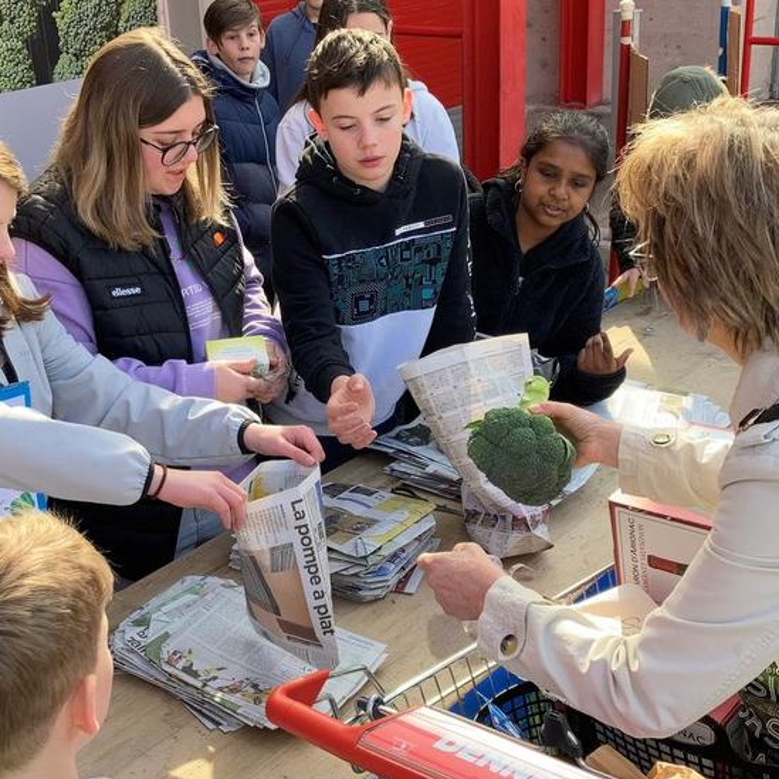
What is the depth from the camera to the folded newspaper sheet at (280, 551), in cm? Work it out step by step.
Edge pixels: (278, 459), (299, 658)
Actual size parallel to the image plane ≈ 31.8 cm
Apparent size = √((299 − 278)² + (658 − 459)²) = 200 px
Focal length ≈ 1100 px
Depth = focal length × actual size / apparent size = 1100 × 31.8 / 200 = 174.9 cm
